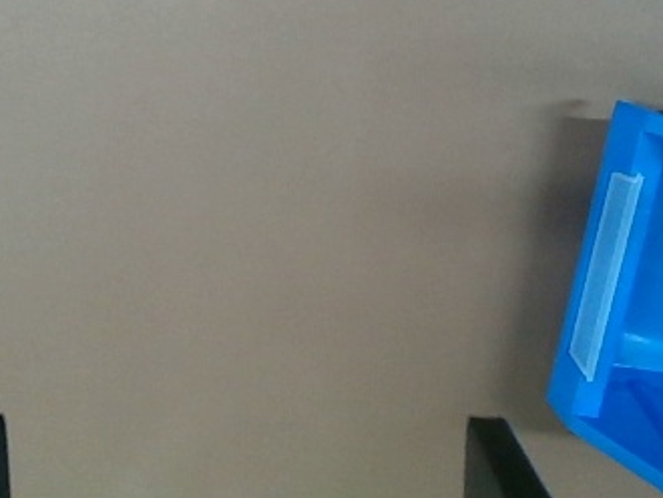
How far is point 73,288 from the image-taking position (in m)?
0.65

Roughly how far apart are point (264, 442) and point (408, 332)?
0.540ft

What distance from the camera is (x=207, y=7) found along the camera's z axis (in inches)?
22.31

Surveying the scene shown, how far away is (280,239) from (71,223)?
17.3 cm

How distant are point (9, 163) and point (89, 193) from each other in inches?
2.74

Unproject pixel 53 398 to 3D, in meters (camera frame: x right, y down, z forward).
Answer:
(-0.247, 0.132, 0.690)

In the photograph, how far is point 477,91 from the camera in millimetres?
587

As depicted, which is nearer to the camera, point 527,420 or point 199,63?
point 199,63

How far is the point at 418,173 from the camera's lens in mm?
611

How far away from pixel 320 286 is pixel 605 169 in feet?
0.78

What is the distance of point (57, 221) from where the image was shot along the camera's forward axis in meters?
0.63

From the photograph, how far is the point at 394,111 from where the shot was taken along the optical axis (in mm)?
594

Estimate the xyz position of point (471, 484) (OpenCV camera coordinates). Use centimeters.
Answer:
(2.6, 4.3, 15.1)

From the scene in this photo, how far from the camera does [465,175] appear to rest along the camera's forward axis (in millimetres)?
611

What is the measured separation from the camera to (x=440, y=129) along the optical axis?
59.8cm

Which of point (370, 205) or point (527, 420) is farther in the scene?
point (527, 420)

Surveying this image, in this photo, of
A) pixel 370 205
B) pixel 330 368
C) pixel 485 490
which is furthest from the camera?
pixel 330 368

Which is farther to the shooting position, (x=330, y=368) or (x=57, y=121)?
(x=330, y=368)

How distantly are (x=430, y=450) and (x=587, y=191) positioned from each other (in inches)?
10.27

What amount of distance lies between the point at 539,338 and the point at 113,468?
15.47 inches

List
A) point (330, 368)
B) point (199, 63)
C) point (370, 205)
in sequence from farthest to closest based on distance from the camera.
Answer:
point (330, 368)
point (370, 205)
point (199, 63)

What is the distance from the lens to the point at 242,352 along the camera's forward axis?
0.67 metres

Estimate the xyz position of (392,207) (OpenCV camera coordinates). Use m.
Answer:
(0.048, -0.034, 0.621)
